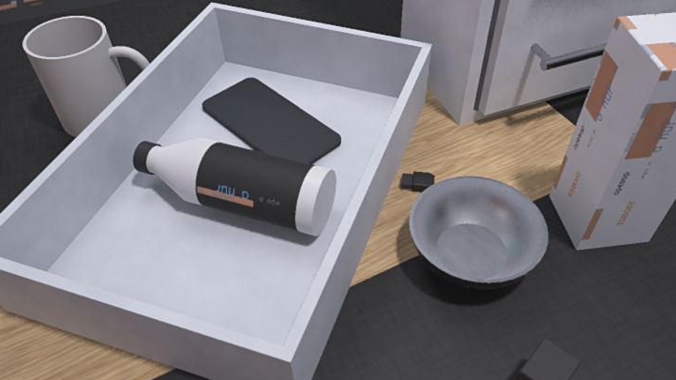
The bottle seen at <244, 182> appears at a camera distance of 49.3 centimeters.
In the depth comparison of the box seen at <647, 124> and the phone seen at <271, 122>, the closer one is the box.
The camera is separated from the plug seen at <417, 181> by 55.3 centimeters.
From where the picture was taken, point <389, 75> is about 63.8 centimeters away.
